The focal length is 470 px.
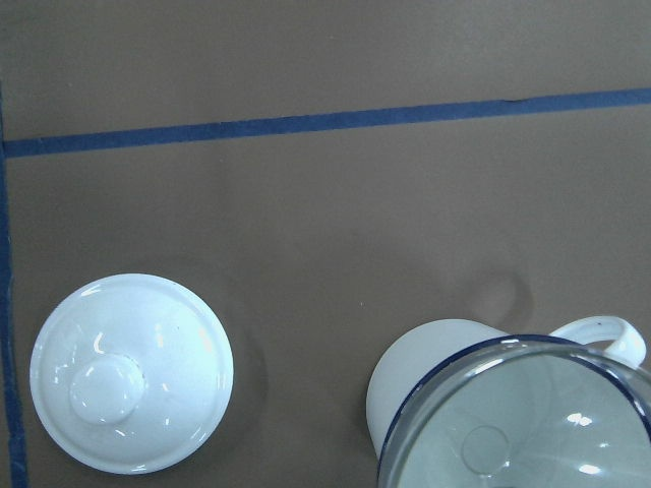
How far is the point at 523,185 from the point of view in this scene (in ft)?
0.884

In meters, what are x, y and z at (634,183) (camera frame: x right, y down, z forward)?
(0.178, -0.036, 0.271)

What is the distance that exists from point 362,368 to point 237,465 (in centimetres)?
8.8

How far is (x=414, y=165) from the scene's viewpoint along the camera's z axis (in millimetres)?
269

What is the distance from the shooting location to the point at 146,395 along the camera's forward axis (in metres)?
0.236

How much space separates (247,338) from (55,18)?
212 mm

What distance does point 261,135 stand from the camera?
0.878 ft

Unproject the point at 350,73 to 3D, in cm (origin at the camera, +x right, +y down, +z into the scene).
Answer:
(1.4, -9.8, 26.9)

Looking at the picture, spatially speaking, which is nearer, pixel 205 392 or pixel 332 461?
pixel 205 392

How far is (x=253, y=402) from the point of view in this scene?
26.6 cm

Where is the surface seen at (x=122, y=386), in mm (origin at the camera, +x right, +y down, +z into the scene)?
(-99, 69, 230)

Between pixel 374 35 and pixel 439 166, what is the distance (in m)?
0.084

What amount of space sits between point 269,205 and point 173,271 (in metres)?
0.065

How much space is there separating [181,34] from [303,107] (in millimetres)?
81

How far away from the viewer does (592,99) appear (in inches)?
10.65

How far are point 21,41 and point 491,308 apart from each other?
1.008 ft

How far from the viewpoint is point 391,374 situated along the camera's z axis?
24.4 cm

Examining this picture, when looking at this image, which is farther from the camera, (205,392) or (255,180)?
(255,180)

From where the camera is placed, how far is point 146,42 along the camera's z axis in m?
0.267

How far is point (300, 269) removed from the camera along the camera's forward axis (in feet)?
0.876

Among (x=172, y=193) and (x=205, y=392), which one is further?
(x=172, y=193)
